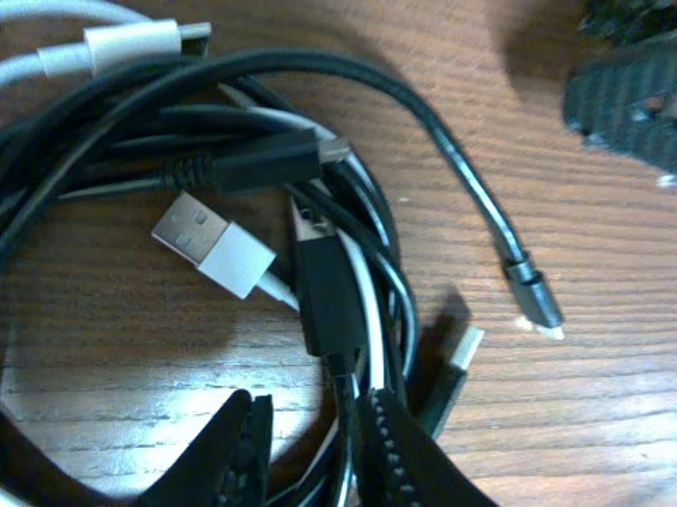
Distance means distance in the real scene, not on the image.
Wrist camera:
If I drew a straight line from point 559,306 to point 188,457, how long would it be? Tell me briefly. The distance separating point 559,306 and point 188,457 is roughly 124 mm.
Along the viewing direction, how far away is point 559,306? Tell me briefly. Along the camera's viewing axis, point 559,306 is 148 mm out.
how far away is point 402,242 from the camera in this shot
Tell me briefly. In camera coordinates, point 402,242 has a depth of 124 mm.
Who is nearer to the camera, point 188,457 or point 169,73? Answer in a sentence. Comparing point 188,457 and point 169,73, the smaller distance from the camera belongs to point 188,457.
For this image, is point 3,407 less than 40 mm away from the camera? nope
